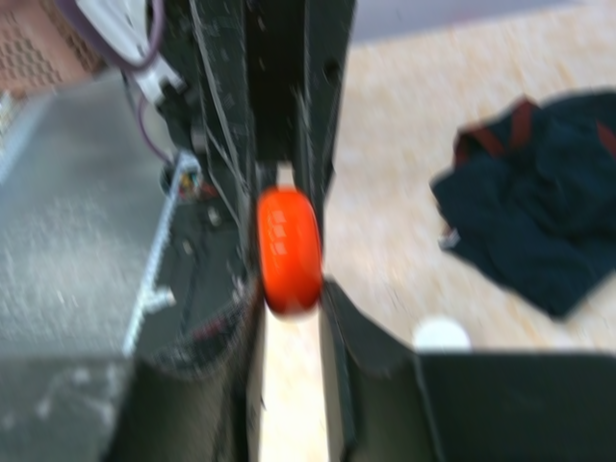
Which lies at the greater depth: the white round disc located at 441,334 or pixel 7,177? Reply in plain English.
Depth comparison of the white round disc located at 441,334 and pixel 7,177: the farther is pixel 7,177.
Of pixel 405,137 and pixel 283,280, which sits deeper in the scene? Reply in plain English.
Depth comparison of pixel 405,137 and pixel 283,280: the farther is pixel 405,137.
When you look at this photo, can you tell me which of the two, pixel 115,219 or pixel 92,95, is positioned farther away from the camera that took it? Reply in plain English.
Of pixel 115,219 and pixel 92,95, the more distant from the viewpoint is pixel 92,95.
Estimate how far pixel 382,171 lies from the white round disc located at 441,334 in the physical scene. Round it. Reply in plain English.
distance from the white round disc located at 441,334 to pixel 382,171 is roughly 8 inches
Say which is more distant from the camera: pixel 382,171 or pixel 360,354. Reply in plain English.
Between pixel 382,171 and pixel 360,354, the greater distance from the camera belongs to pixel 382,171.
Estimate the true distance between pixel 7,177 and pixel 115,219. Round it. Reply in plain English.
The distance separating pixel 7,177 and pixel 115,219 is roughly 11 inches.
